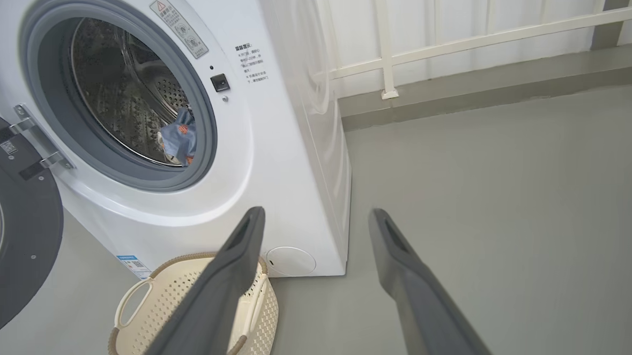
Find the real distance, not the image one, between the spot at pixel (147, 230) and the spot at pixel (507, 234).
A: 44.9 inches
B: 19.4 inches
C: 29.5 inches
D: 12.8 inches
C
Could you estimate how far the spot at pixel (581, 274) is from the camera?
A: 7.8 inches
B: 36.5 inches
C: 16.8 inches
C
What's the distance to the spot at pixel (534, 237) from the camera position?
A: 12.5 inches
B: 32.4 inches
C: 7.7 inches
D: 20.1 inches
D
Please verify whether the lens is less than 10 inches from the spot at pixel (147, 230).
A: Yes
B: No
B
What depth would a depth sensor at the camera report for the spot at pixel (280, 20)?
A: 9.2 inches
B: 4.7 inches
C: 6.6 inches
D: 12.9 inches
D
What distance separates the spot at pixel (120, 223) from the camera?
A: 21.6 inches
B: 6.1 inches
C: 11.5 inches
A
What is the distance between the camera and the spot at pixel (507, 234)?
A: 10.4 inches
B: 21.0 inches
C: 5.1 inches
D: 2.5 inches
B
